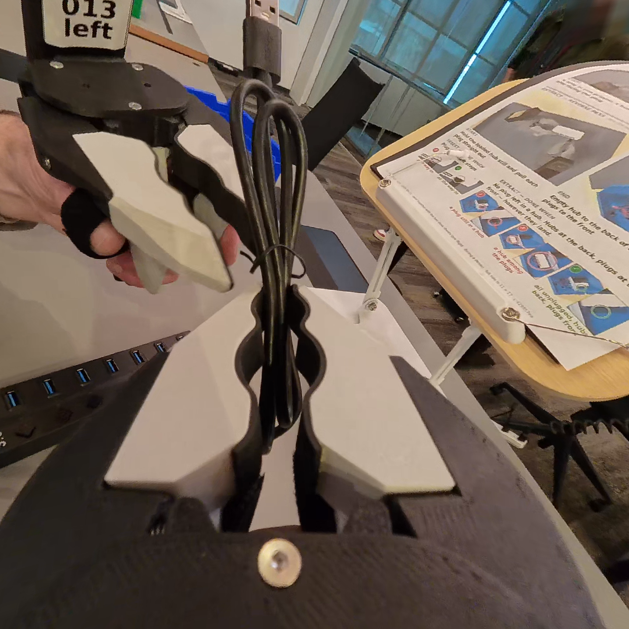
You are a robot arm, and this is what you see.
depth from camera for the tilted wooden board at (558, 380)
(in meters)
0.275 meters, roughly.

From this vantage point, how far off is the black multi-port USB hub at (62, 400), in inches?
Around 9.1 inches.

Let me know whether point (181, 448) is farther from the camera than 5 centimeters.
yep

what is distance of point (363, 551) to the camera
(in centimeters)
It's roughly 5.1 centimeters from the lens.

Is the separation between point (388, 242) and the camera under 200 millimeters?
nope

